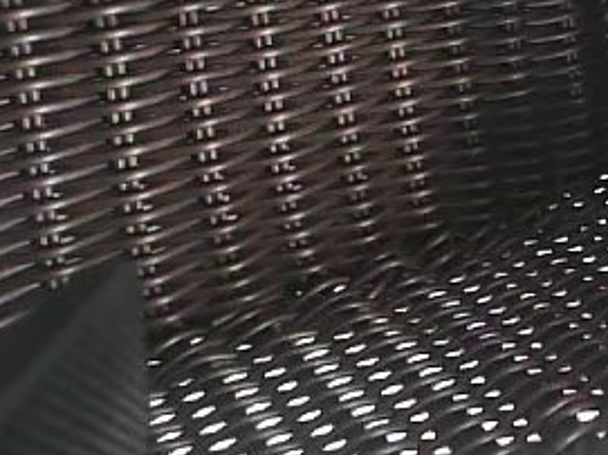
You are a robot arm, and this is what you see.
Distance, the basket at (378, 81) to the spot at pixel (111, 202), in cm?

7.7 centimeters

